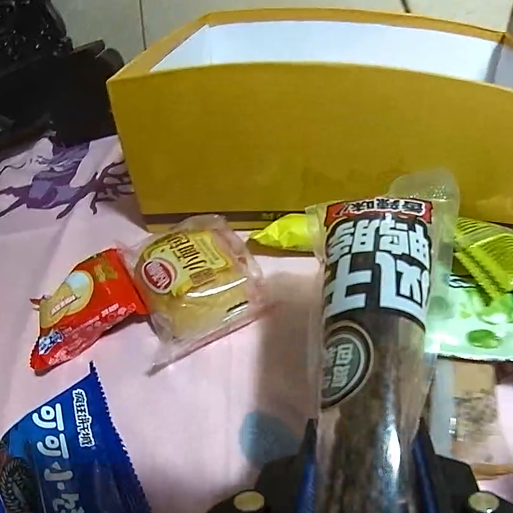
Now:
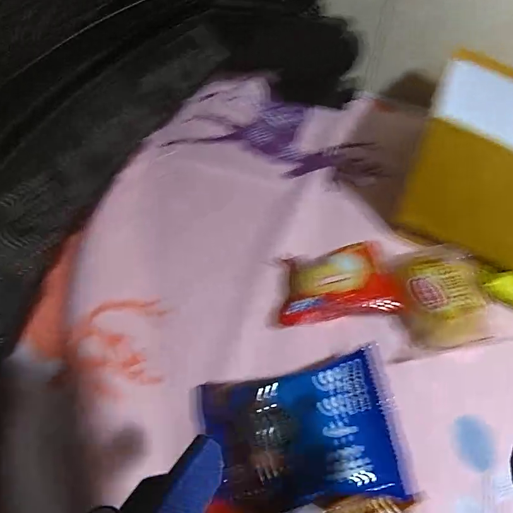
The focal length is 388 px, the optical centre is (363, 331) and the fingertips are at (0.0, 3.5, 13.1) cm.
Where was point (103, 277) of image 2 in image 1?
out of view
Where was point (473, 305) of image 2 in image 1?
[214, 268]
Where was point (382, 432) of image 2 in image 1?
[106, 465]
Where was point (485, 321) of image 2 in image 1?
[248, 284]
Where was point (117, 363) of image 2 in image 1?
out of view
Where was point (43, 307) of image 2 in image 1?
out of view
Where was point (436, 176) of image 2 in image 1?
[136, 147]
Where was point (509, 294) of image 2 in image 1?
[287, 241]
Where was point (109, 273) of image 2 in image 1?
out of view
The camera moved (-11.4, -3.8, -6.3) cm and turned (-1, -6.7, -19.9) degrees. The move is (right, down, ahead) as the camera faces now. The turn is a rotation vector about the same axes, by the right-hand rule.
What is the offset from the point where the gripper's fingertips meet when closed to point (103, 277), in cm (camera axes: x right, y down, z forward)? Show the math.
Match in image 1: out of view, so can't triangulate
Depth ≈ 22.8 cm
Right of the camera ≈ -18.4 cm
Down from the camera ≈ -3.7 cm
Offset = (right, down, depth) − fingertips = (-18.4, -3.7, 22.8) − (0.0, 3.5, 13.1) = (-18.4, -7.2, 9.7) cm
Between the fingers? no
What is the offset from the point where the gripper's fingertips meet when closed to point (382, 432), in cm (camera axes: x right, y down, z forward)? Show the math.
Match in image 1: (106, 465)
Lens distortion: too large to triangulate
Depth ≈ 20.5 cm
Right of the camera ≈ 1.0 cm
Down from the camera ≈ 5.5 cm
Offset = (right, down, depth) − fingertips = (1.0, 5.5, 20.5) − (0.0, 3.5, 13.1) = (1.0, 2.0, 7.4) cm
Between the fingers? no
